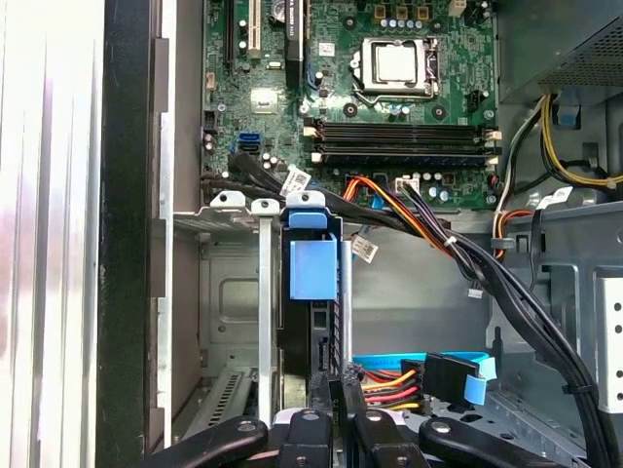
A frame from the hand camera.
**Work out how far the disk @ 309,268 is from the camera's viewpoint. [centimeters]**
17.0 centimeters

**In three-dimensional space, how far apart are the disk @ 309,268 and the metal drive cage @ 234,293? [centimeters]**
16.5 centimeters

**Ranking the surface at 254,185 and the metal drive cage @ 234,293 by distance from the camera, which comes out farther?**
the metal drive cage @ 234,293

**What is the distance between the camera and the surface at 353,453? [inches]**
4.3 inches

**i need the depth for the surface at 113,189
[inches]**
5.9 inches

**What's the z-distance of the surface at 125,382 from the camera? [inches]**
5.8 inches

